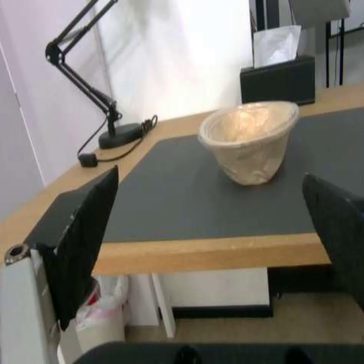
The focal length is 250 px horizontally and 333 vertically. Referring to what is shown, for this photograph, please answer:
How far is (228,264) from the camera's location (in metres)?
0.285

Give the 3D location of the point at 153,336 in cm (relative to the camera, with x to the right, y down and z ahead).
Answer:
(-13.9, 57.1, 121.3)

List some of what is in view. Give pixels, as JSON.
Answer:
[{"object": "bowl", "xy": [250, 138]}]

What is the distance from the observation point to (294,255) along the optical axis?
26.2cm

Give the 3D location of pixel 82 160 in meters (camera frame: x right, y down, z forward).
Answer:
(-0.263, -0.043, 0.663)

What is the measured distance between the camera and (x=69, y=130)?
1.025 m

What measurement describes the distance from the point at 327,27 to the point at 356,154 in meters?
2.453

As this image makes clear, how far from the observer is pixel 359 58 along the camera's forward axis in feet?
8.083

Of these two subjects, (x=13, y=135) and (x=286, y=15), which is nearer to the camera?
(x=13, y=135)

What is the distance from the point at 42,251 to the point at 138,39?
898 mm

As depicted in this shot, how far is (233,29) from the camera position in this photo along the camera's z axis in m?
0.802

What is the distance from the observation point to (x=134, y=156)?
2.067ft

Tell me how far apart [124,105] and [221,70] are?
1.241 ft

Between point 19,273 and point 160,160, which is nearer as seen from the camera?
point 19,273

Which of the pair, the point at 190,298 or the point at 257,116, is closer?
the point at 257,116

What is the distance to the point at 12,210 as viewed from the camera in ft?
3.136

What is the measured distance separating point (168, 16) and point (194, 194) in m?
0.620

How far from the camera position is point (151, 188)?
1.481ft
